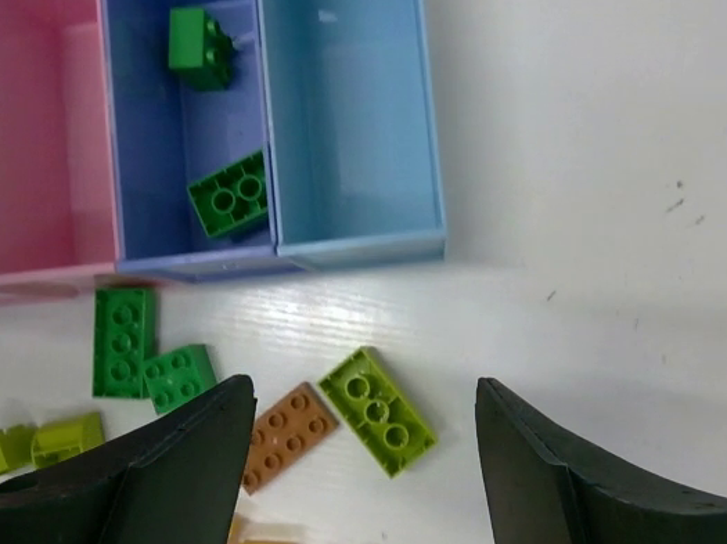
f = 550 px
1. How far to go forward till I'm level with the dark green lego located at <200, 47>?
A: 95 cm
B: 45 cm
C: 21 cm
C
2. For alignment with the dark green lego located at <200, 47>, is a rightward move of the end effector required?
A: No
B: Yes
A
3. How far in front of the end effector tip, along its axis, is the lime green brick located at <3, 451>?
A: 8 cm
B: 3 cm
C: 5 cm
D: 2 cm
C
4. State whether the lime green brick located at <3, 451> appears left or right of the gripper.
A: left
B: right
A
